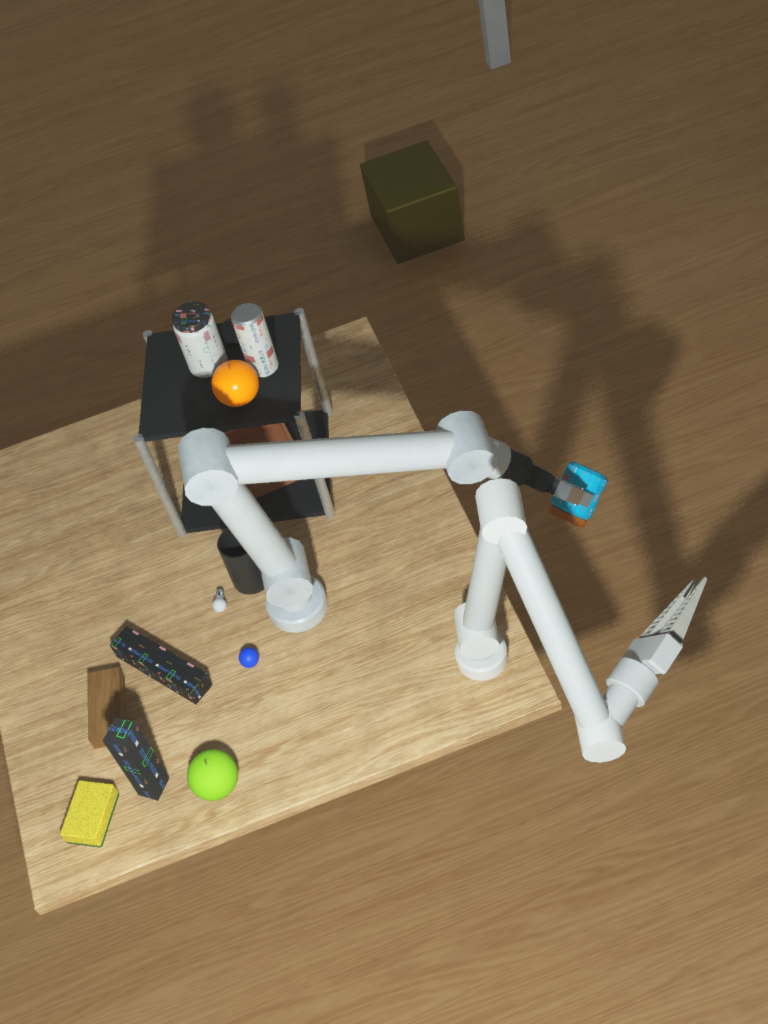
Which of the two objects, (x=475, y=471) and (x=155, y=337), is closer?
(x=475, y=471)

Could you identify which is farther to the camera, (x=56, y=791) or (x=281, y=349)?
(x=281, y=349)

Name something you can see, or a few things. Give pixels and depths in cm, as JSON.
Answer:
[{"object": "box", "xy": [136, 758], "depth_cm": 216.1}, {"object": "ball", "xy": [248, 657], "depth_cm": 236.2}]

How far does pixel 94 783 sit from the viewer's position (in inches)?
88.91

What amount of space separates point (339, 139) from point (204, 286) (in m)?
0.732

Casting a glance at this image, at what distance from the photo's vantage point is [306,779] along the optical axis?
2.241 m

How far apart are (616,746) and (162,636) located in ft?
2.755

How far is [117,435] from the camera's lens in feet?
9.085

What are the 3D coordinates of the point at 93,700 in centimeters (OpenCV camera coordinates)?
(-48.9, 31.7, 235.7)

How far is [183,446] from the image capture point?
2112mm

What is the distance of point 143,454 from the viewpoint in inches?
94.30

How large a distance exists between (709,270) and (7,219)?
2.233 m

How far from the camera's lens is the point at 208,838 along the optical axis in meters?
2.205

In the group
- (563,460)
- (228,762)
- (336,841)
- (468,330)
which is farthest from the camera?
(468,330)

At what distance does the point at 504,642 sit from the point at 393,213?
1972 mm

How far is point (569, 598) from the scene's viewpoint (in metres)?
3.308

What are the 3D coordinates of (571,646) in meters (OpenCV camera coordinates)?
(0.273, 0.196, 2.040)

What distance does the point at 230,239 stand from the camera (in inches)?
169.06
